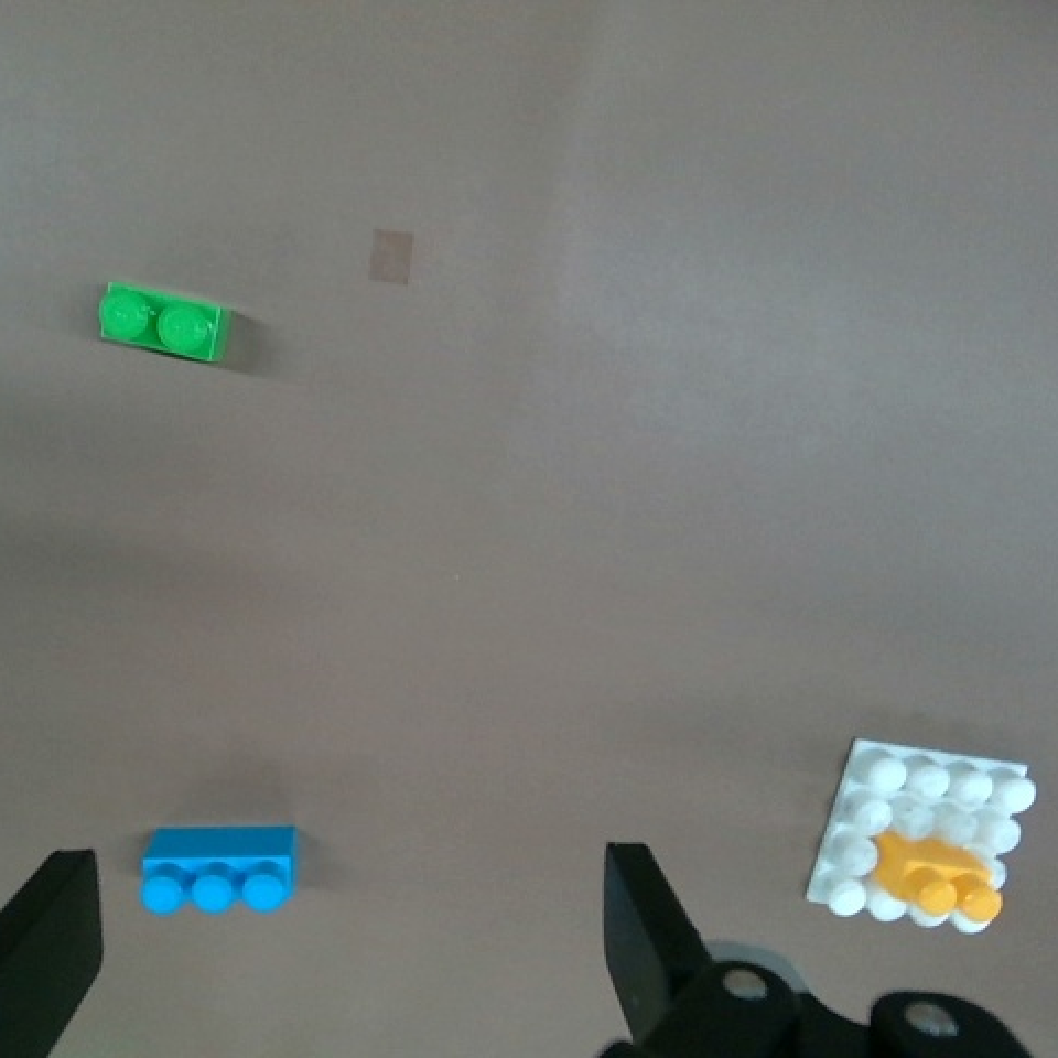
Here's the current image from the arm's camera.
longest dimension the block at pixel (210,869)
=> Around 9.5 centimetres, longest side.
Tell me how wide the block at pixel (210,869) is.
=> Probably around 5.5 centimetres.
